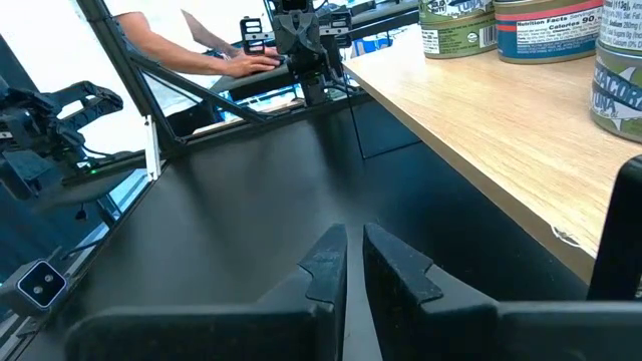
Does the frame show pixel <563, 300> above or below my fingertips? below
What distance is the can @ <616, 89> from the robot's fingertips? 0.131 m
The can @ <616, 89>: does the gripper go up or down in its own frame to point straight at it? up
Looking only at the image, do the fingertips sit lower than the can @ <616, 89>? yes
